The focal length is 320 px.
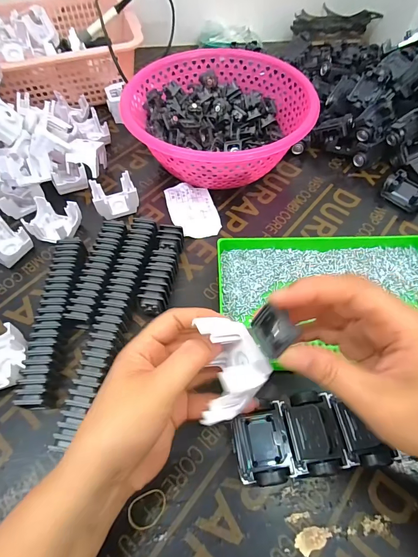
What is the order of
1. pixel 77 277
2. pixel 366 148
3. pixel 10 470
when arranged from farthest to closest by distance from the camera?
pixel 366 148
pixel 77 277
pixel 10 470

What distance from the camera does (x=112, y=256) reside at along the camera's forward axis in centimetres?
37.3

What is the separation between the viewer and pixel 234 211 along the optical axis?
444mm

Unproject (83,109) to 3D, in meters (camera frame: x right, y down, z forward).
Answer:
(-0.213, -0.288, 0.542)

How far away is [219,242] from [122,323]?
13.9cm

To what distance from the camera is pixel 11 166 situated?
394 millimetres

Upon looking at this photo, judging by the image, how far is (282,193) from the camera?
46.4 cm

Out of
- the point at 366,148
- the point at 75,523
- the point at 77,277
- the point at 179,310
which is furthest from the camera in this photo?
the point at 366,148

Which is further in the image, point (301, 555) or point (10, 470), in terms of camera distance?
point (10, 470)

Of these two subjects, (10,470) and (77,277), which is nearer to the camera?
(10,470)

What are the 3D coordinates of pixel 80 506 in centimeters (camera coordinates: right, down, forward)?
(-7.1, 12.7, 17.7)

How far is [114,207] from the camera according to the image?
1.451 feet

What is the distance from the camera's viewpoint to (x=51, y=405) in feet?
1.002

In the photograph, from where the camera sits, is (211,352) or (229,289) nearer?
(211,352)

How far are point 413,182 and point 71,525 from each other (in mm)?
538

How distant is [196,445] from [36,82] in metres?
0.579

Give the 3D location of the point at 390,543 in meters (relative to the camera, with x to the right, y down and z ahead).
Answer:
(0.146, 0.213, 0.256)

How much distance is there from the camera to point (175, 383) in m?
0.196

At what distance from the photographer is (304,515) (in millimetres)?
266

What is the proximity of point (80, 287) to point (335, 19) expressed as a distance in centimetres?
71.5

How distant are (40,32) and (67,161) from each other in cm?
27.3

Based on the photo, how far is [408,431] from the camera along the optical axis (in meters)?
0.163

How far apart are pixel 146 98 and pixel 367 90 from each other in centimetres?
33.9
